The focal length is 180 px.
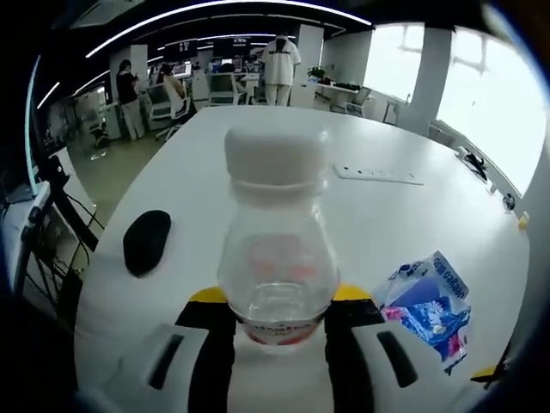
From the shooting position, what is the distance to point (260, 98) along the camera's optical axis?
94.38 inches

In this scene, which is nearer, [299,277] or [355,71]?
[299,277]

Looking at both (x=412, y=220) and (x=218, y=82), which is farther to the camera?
(x=218, y=82)

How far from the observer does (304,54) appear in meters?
3.81

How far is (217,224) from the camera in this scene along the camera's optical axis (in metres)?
0.24

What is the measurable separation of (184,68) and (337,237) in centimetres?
344.0

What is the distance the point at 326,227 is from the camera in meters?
0.26

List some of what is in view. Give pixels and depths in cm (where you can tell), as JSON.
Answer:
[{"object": "bottle", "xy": [278, 249]}, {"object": "blue packet", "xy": [427, 306]}, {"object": "table", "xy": [377, 206], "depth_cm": 30.2}]

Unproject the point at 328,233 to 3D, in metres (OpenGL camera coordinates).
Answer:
(0.069, -0.041, -0.249)

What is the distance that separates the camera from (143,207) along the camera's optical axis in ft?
0.82

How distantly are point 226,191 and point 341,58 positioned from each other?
6.01 m

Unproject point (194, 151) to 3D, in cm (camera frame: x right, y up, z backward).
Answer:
(-21.0, 13.0, -39.8)

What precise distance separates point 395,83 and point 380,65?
0.73 metres

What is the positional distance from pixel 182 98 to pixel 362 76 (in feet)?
13.15

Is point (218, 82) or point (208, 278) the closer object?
point (208, 278)

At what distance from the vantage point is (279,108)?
29.30 inches

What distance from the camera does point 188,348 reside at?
0.04 meters

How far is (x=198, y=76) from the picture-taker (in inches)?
136.47
